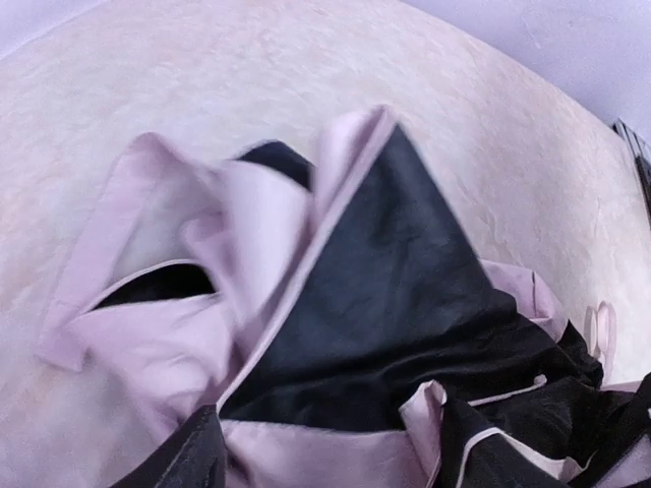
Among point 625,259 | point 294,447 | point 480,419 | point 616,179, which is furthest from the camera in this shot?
point 616,179

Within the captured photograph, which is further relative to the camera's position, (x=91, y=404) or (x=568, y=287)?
(x=568, y=287)

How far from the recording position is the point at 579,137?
36.0 cm

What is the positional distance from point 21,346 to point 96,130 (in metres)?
0.151

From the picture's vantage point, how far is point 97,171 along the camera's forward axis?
188 mm

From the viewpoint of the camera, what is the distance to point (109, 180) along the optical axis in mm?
187

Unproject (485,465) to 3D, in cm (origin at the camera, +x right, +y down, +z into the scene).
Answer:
(3.5, 4.9, 6.4)

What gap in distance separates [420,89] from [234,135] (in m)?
0.187

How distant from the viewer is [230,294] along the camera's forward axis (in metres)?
0.128

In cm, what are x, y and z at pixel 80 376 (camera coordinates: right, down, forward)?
(-11.2, 6.0, 12.9)

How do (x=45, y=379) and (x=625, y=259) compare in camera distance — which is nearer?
(x=45, y=379)

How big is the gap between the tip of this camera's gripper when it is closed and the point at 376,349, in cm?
4.2

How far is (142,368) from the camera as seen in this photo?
12.1 cm

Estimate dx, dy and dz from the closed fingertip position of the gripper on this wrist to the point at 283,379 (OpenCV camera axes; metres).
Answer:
(-0.017, -0.002, 0.029)

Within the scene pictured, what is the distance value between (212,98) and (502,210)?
0.232m

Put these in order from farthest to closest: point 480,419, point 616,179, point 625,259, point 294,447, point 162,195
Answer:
point 616,179 → point 625,259 → point 162,195 → point 294,447 → point 480,419

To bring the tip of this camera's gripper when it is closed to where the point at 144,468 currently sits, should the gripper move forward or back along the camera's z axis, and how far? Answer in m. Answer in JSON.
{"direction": "back", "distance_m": 0.035}

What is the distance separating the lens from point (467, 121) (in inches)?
11.78

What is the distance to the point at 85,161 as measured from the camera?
19.1 centimetres

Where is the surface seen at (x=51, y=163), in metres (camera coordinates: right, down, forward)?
(-0.181, -0.054, 0.184)

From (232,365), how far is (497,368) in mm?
106

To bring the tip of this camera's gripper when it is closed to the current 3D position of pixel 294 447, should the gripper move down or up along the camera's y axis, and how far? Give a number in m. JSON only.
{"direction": "down", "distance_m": 0.022}

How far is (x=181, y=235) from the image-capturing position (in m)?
0.179

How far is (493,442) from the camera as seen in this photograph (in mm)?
67

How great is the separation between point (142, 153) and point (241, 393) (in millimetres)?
160

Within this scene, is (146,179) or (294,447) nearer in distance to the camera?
(294,447)
